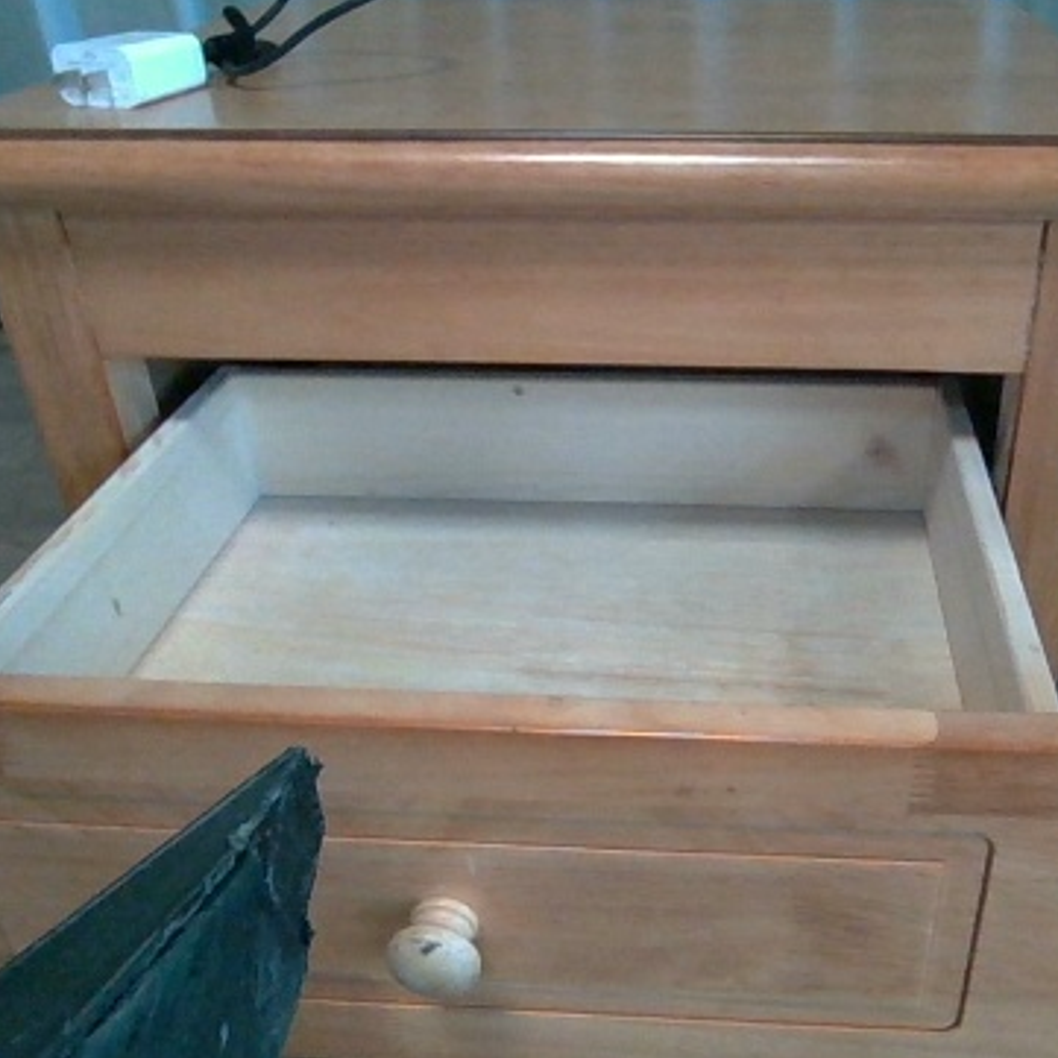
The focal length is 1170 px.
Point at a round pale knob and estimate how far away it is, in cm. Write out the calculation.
Location: (435, 956)
Opposite edges: (433, 898), (433, 997)
Span in pixels = 997 - 898 = 99 px
True span ≈ 2.5 cm
Distance from the camera = focal length × true span / span in pixels = 1170 × 2.5 / 99 = 29.5 cm
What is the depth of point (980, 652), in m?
0.412
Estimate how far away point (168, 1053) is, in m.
0.071
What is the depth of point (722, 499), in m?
0.569
